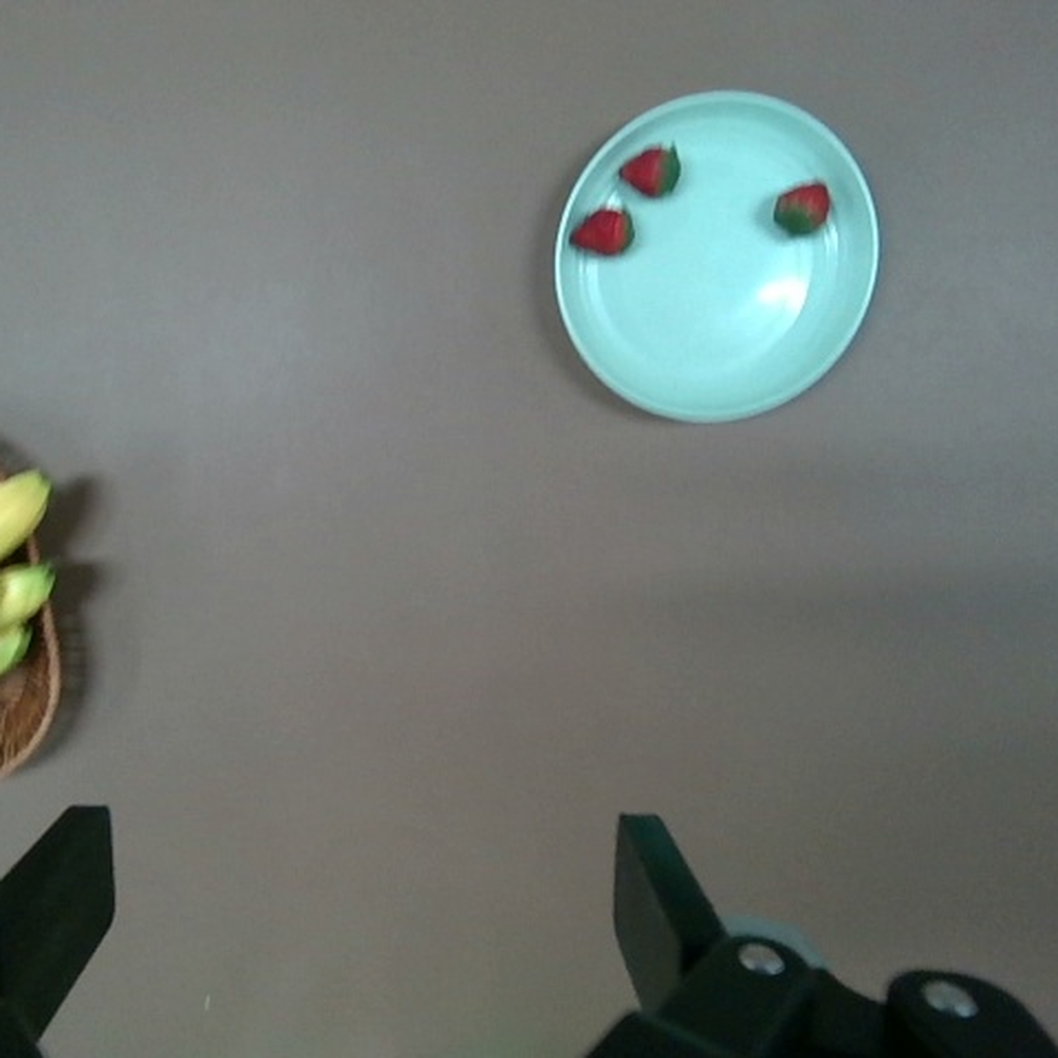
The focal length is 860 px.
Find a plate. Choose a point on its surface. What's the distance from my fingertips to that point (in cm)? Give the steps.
Where the fingertips would meet: at (365, 861), depth ≈ 16.4 cm
Plate: at (724, 322), depth ≈ 56.0 cm
Forward = object depth − fingertip depth = 56.0 − 16.4 = 39.6 cm
Right of the fingertips ≈ 21.1 cm
Down from the fingertips ≈ -20.4 cm
Straight-line distance = √(forward² + right² + down²) = √(39.6² + 21.1² + (-20.4)²) = 49.3 cm
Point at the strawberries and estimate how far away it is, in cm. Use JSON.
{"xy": [600, 232], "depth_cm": 53.7}
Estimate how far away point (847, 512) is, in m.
0.575
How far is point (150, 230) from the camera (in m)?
0.591
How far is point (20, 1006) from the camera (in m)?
0.117
